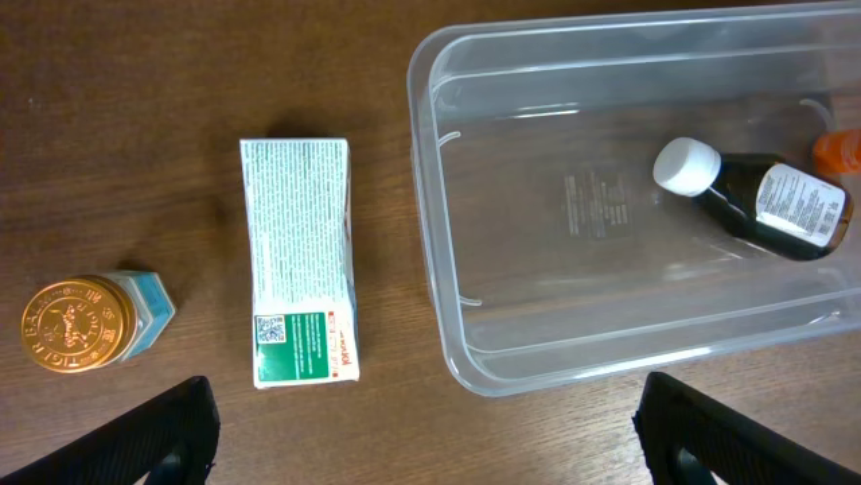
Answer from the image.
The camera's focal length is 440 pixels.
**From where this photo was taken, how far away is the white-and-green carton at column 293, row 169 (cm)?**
approx. 20.9 cm

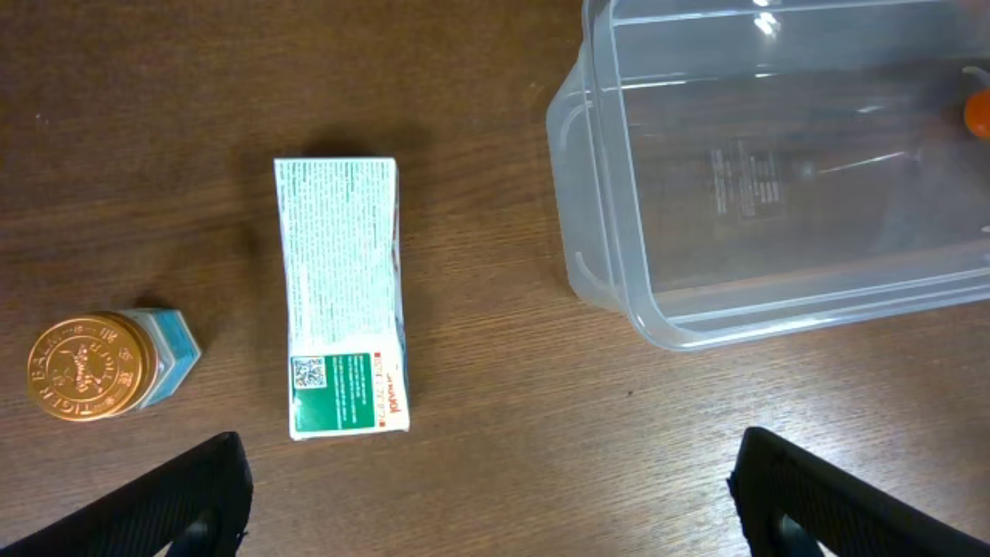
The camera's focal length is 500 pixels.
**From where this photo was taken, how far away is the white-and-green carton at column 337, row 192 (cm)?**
approx. 21.3 cm

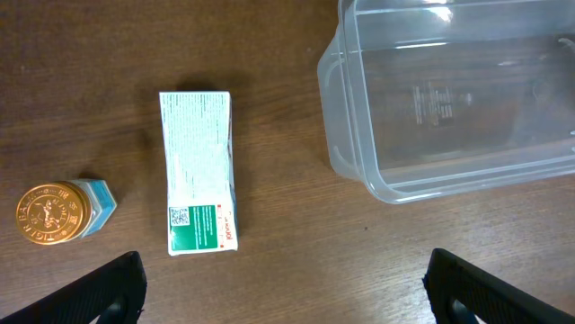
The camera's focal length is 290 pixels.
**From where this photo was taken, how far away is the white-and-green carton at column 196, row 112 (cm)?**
approx. 21.3 cm

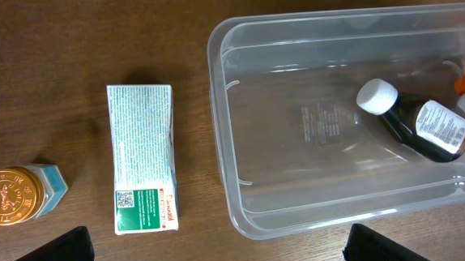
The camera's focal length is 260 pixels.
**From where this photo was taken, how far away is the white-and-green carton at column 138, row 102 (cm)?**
approx. 20.9 cm

